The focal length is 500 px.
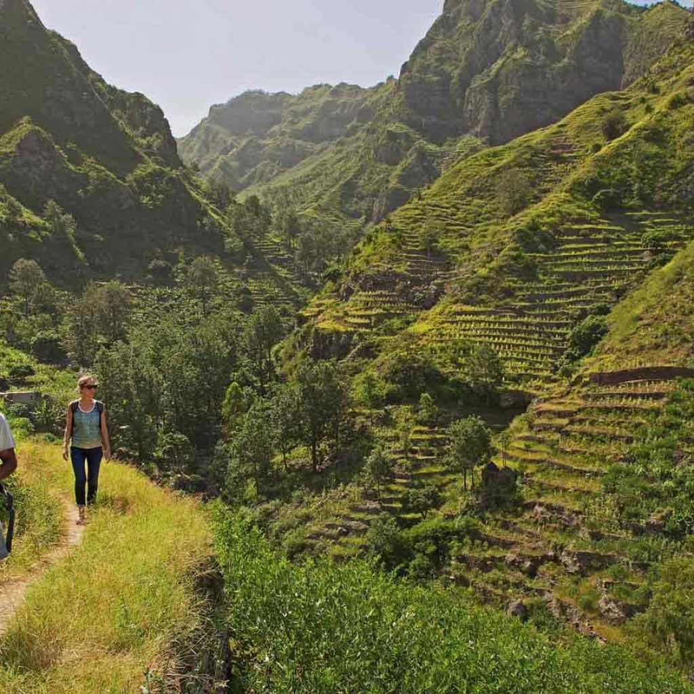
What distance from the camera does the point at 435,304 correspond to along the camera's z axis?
64375mm

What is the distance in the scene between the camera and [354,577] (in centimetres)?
1325

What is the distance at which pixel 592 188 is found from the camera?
73188 millimetres

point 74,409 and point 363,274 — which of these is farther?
point 363,274

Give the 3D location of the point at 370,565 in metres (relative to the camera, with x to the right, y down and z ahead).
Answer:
(0.89, 8.29, 18.89)

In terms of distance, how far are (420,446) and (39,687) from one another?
39373 millimetres

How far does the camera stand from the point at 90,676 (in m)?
5.36

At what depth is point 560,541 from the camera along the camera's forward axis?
97.3 feet

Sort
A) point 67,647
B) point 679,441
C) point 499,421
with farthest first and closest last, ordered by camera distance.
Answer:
point 499,421 > point 679,441 > point 67,647

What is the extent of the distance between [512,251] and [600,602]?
151ft

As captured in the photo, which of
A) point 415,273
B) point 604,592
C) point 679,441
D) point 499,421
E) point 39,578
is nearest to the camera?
point 39,578

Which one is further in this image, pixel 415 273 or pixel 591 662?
pixel 415 273

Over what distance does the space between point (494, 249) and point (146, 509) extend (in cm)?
6441

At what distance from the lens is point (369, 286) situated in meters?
70.0

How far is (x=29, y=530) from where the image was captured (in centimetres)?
860

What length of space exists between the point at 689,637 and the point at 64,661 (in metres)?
28.6

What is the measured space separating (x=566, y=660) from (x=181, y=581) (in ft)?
62.1

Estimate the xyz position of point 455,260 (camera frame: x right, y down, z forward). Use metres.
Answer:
(15.58, -12.38, 71.38)

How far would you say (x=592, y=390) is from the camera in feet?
126

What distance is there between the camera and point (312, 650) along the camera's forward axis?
30.8 ft

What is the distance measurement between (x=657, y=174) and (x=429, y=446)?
5635 centimetres

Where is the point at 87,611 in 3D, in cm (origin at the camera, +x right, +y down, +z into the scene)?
(-326, 333, 627)
